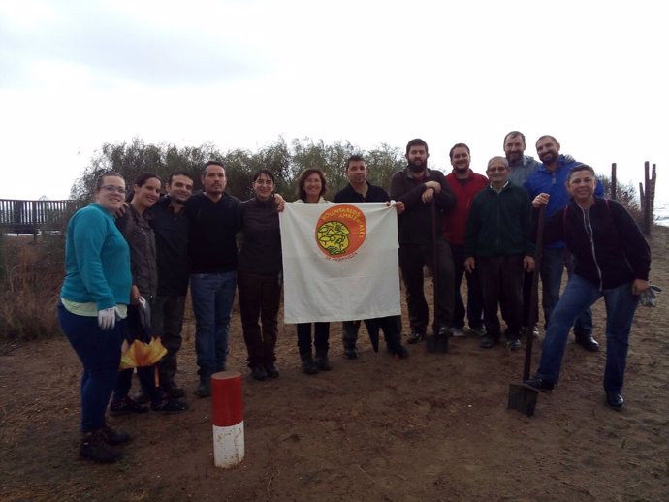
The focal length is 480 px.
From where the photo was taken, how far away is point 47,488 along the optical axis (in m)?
3.48

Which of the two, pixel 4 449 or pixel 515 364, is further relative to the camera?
pixel 515 364

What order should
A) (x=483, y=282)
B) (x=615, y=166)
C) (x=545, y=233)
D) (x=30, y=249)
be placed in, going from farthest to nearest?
1. (x=615, y=166)
2. (x=30, y=249)
3. (x=483, y=282)
4. (x=545, y=233)

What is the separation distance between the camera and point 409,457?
3.77 metres

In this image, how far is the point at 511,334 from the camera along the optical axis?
6078mm

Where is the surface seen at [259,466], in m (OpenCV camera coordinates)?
(-0.57, 1.64, 3.63)

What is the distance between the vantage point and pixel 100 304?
11.4ft

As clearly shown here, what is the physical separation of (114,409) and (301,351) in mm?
2078

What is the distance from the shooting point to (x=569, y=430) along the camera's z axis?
416 centimetres

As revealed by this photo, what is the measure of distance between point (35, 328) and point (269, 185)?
5.42 meters

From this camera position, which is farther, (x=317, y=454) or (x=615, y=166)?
(x=615, y=166)

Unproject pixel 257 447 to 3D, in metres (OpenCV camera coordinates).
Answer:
(-0.63, 1.62, 3.93)

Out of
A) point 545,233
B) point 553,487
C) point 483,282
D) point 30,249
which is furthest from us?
point 30,249

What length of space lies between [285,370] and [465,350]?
7.45 ft

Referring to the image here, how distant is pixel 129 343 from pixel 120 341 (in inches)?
16.6

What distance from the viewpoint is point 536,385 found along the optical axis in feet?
15.6

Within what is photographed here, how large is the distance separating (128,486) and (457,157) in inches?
200

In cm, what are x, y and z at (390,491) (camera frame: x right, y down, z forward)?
(39, 168, 332)

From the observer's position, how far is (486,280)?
5.91 metres

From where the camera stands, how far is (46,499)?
132 inches

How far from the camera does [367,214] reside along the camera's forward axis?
5789mm

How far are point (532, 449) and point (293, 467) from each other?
1.94 m
